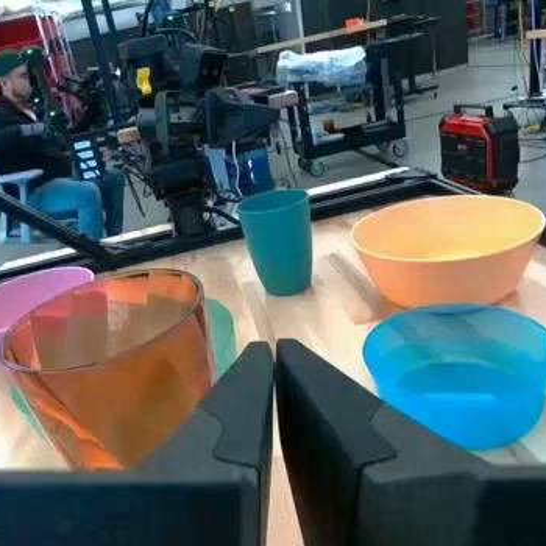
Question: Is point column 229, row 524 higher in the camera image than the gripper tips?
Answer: No.

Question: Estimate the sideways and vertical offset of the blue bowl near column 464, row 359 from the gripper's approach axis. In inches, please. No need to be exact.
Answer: It's 6 inches right and 5 inches down.

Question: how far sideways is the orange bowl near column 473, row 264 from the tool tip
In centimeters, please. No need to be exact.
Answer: From here, 18 centimeters right.

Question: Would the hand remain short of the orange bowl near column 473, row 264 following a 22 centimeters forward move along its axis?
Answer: yes

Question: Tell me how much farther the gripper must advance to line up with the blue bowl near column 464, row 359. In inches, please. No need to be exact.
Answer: I'd say 9 inches.

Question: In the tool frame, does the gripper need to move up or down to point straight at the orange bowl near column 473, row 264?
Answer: The gripper should go down.

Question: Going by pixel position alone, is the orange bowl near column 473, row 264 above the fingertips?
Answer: Yes.

